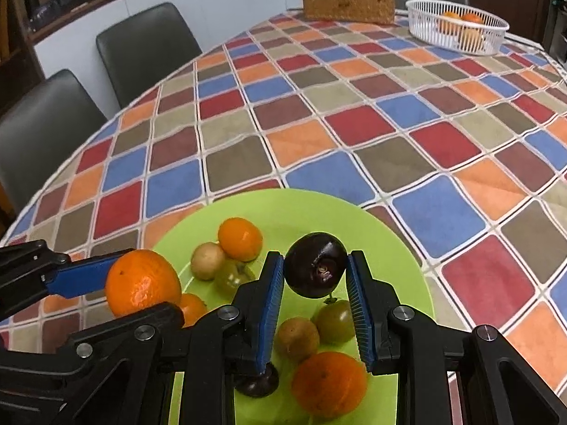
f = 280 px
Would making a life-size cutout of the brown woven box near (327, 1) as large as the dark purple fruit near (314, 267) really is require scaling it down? yes
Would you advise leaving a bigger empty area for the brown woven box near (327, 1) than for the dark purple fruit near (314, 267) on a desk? yes
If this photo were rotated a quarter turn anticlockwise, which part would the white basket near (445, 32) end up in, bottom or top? top
